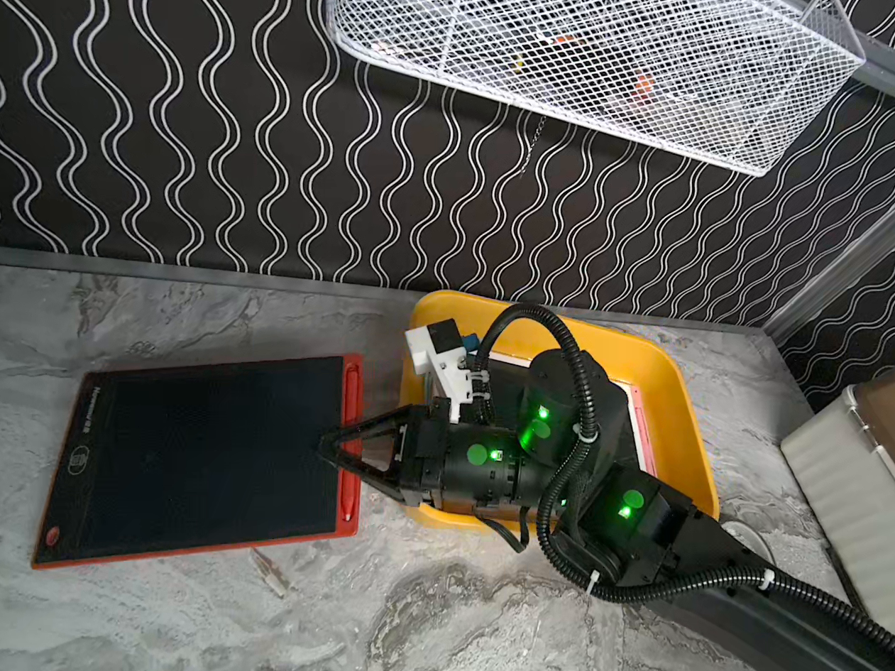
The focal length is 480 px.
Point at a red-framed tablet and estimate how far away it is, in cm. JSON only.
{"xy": [192, 468], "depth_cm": 39.1}
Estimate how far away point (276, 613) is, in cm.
37.0
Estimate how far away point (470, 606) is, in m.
0.424
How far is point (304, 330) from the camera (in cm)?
51.6
